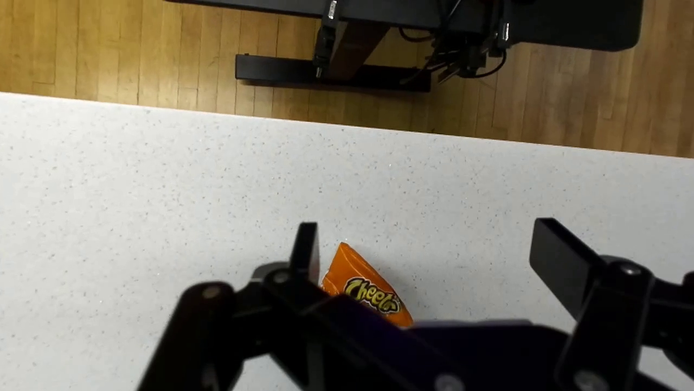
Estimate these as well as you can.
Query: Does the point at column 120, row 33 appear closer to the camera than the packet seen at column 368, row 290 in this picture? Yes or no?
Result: no
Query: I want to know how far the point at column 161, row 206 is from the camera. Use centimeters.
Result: 43.6 centimeters
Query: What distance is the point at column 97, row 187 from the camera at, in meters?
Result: 0.425 meters
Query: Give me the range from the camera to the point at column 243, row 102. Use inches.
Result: 50.4 inches
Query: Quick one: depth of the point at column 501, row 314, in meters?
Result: 0.506 meters
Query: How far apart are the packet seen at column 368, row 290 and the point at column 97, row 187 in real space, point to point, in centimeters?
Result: 31.3 centimeters
